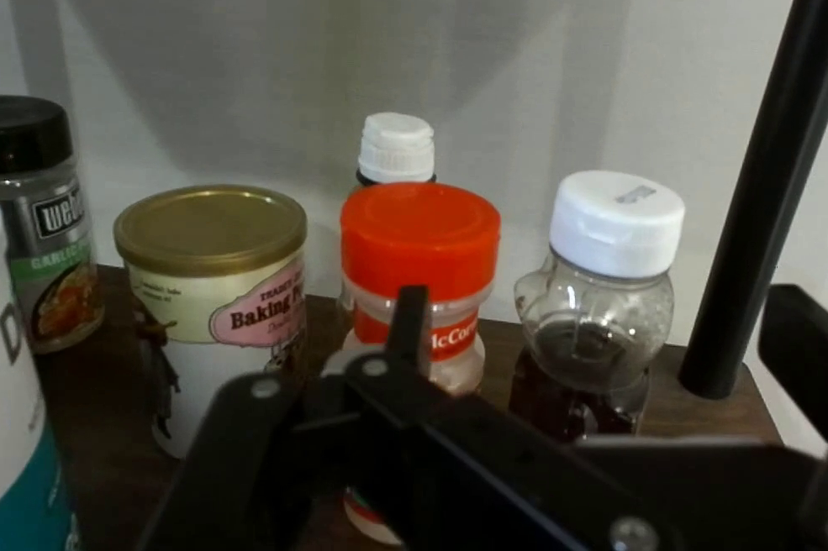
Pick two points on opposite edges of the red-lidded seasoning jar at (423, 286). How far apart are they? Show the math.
Real span ≈ 4.6 cm
Opposite edges: (343, 276), (488, 294)
Apparent span = √((488 − 343)² + (294 − 276)²) = 146 px
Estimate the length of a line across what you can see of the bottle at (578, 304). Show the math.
Real span ≈ 5.3 cm
Opposite edges: (515, 298), (673, 315)
Apparent span = √((673 − 515)² + (315 − 298)²) = 159 px
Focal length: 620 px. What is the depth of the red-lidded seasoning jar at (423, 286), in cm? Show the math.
Distance from the camera = focal length × real span / apparent span = 620 × 4.6 / 146 = 19.5 cm
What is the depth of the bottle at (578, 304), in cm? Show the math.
Distance from the camera = focal length × real span / apparent span = 620 × 5.3 / 159 = 20.7 cm
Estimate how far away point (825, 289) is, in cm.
46.9
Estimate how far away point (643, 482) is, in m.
0.089
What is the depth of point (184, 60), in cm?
44.2
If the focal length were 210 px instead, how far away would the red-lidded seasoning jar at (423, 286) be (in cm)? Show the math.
Distance from the camera = focal length × real span / apparent span = 210 × 4.6 / 146 = 6.6 cm
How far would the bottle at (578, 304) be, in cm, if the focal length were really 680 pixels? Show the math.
Distance from the camera = focal length × real span / apparent span = 680 × 5.3 / 159 = 22.7 cm
